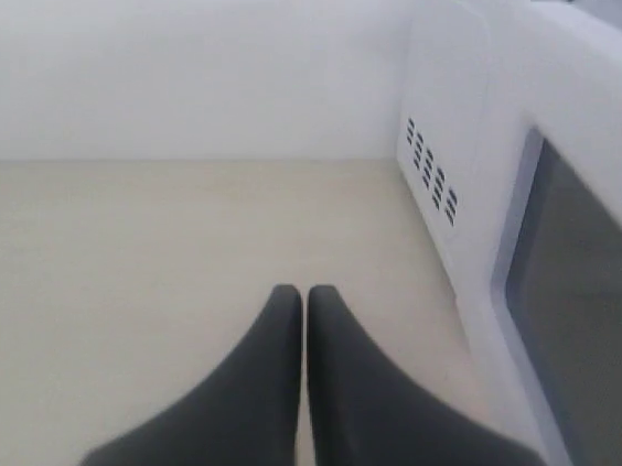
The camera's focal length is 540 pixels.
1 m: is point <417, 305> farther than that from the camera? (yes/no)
No.
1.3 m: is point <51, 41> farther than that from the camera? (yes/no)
No.
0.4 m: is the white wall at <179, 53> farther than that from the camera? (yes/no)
Yes.
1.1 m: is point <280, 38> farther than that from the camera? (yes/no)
No.
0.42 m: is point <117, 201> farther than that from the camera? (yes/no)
Yes.
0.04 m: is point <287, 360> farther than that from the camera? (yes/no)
Yes.
